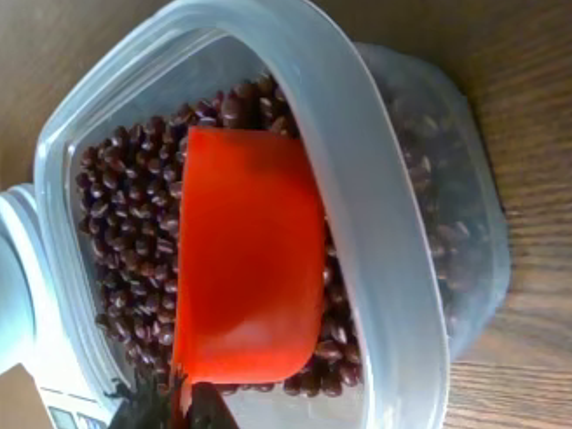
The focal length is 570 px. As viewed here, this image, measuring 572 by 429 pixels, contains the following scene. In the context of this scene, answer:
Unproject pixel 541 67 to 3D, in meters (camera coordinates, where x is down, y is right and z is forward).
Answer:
(-0.035, 0.059, 0.145)

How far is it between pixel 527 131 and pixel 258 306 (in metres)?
0.085

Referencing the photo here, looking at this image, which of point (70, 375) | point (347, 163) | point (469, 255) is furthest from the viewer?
point (70, 375)

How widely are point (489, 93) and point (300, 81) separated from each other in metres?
0.074

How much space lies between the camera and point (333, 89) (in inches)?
3.89

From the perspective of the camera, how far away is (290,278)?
0.365 feet

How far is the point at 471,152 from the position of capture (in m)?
0.148

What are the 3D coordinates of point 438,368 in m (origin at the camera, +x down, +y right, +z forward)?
(0.026, 0.025, 0.103)

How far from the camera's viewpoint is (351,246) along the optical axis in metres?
0.099

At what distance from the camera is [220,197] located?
0.109 metres

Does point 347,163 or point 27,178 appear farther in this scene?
point 27,178

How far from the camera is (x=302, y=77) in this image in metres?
0.100

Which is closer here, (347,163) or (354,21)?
(347,163)

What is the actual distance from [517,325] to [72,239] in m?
0.152

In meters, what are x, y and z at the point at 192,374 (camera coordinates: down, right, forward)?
(0.030, -0.018, 0.107)

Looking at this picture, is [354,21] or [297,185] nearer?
[297,185]

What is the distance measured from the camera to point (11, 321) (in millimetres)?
352

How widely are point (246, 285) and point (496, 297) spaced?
72 millimetres

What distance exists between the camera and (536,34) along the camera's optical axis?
0.144 meters

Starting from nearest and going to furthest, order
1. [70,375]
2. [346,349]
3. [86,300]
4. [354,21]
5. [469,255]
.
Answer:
[469,255] → [346,349] → [354,21] → [86,300] → [70,375]

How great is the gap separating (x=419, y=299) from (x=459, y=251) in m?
0.040

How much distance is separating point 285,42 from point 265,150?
2.4 centimetres

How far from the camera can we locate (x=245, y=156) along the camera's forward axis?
115 millimetres
